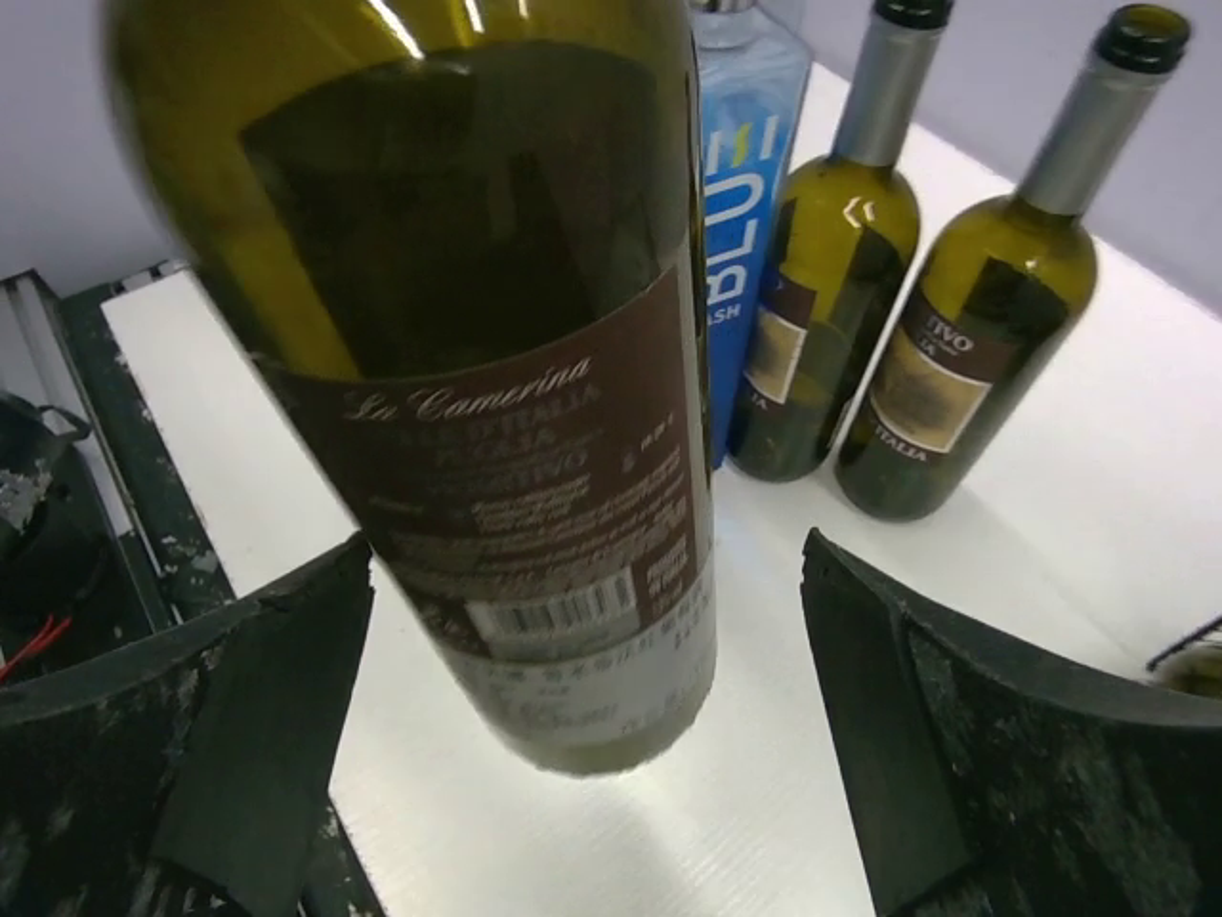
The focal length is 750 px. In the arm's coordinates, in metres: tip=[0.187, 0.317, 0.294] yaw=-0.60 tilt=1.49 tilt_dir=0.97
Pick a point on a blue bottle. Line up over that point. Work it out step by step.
Blue bottle: at (753, 62)
Spot straight below the gripper: (585, 561)
Offset right in the picture ≈ 0.055 m
Offset up in the picture ≈ 0.199 m
Picture right, in the arm's axes = (cos(yaw), sin(yaw)) = (cos(-0.60), sin(-0.60)) = (0.825, -0.565)
Picture up, in the arm's axes = (-sin(yaw), cos(yaw)) = (0.565, 0.825)
Move = offset right × picture right + offset up × picture up = 0.055 × (0.825, -0.565) + 0.199 × (0.565, 0.825) = (0.158, 0.133) m
New position = tip + move = (0.187, 0.317) + (0.158, 0.133) = (0.345, 0.450) m
Length of the move = √(0.158² + 0.133²) = 0.207 m
Lined up before the move (within 0.02 m)? 0.207 ≥ 0.02, so no
